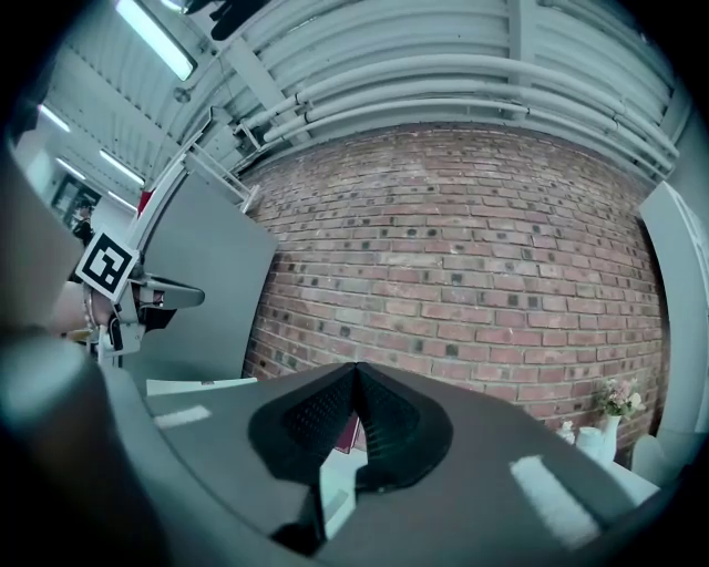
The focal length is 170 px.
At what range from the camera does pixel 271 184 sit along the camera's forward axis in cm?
117.0

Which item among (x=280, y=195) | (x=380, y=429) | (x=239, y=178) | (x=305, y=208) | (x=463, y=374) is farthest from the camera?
(x=239, y=178)

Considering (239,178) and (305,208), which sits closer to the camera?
(305,208)

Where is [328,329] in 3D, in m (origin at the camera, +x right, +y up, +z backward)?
(-0.109, -0.184, -0.602)

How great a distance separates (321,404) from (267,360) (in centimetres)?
75.5

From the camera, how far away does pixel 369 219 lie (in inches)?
27.57

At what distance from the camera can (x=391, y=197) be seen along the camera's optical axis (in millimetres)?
701

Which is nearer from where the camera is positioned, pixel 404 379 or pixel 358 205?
pixel 404 379

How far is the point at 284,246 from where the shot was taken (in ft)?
2.748

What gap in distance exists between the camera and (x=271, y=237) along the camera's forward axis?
71.8 cm

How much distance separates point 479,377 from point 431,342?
182 millimetres

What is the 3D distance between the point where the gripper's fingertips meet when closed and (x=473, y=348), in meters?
0.499

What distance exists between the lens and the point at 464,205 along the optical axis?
571 mm

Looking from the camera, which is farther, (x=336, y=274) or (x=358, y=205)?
(x=358, y=205)

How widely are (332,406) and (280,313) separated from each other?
71.0cm

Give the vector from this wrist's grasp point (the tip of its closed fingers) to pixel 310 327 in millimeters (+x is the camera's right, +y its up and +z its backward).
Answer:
(-178, -132, -523)

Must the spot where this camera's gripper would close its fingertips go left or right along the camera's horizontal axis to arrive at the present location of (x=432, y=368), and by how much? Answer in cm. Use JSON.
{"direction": "right", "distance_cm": 23.3}

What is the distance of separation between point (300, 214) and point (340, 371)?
3.109 ft

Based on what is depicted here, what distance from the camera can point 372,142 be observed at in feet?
2.993

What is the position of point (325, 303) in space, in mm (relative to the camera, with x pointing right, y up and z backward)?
(-127, -93, -641)

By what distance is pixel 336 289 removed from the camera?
0.645 metres

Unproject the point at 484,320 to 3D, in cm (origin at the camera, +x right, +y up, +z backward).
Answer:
(39.0, -12.4, -43.5)

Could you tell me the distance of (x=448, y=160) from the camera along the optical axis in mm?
670

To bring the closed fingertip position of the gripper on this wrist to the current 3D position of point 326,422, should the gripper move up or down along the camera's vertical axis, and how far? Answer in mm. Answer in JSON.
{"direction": "down", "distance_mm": 25}

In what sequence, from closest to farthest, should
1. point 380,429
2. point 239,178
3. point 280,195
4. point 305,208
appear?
point 380,429 → point 305,208 → point 280,195 → point 239,178

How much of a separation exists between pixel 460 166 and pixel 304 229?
2.762 feet

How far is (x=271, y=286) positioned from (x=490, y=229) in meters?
0.978
